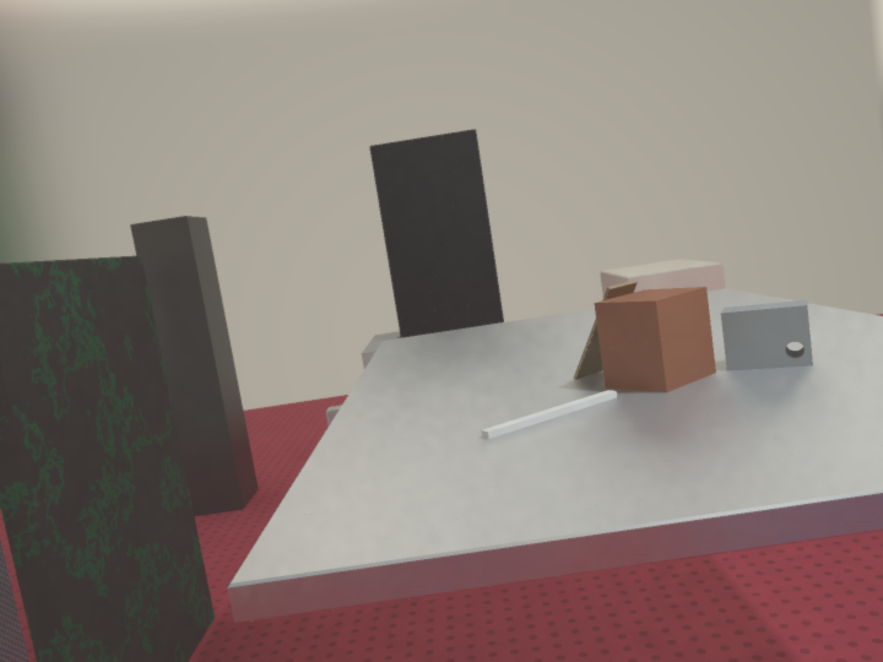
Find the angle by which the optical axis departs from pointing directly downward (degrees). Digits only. 83
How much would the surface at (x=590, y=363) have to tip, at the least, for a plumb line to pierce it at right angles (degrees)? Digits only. 57
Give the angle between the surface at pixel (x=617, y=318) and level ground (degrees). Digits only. 90
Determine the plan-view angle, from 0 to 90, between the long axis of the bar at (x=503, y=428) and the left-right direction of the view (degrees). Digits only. 31
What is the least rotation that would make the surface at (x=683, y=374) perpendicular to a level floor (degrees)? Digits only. 0
